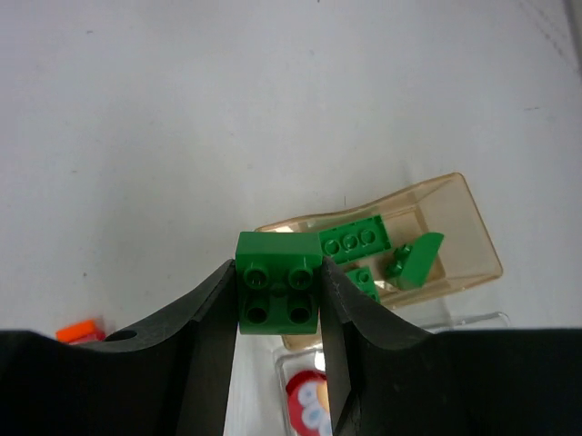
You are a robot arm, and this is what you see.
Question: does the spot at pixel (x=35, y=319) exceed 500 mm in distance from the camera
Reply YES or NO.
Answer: NO.

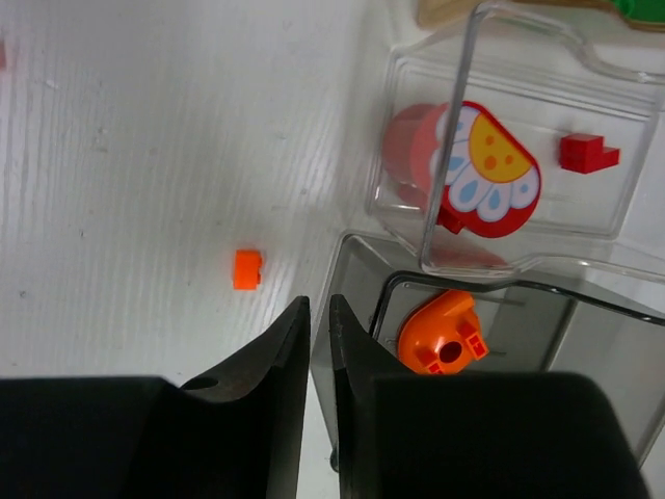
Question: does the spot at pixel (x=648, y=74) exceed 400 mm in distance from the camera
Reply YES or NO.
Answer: NO.

